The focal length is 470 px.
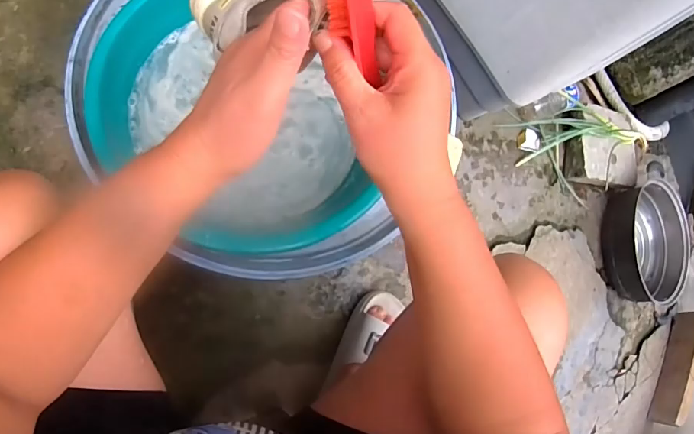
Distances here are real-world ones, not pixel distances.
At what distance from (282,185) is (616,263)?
3.058ft

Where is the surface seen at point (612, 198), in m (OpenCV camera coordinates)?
(0.727, -0.055, 1.122)

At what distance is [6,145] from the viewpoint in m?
0.671

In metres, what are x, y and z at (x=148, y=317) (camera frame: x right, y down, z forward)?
(-0.341, 0.177, 0.754)

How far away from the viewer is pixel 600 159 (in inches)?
38.70

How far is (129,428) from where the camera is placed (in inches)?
26.45

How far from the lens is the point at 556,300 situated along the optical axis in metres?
0.396

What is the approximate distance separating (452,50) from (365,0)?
2.015 feet

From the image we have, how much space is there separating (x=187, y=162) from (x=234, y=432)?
260mm

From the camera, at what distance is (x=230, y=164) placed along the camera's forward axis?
0.270m

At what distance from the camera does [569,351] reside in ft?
3.178

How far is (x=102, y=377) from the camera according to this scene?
13.37 inches

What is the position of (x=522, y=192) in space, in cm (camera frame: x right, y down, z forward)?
(39.1, -5.4, 98.5)

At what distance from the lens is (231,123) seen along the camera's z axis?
10.09 inches

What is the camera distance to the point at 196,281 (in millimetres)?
780
